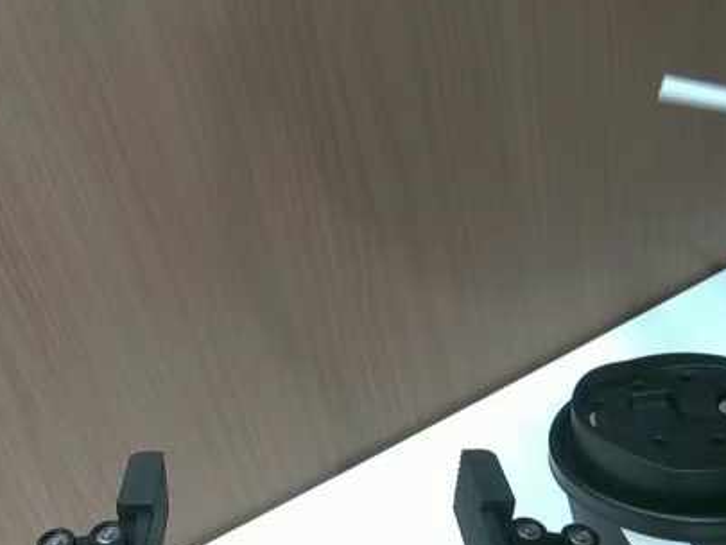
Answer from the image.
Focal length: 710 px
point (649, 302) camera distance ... 54.6 centimeters
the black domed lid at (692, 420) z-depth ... 24.9 centimeters
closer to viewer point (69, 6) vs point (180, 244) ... point (69, 6)
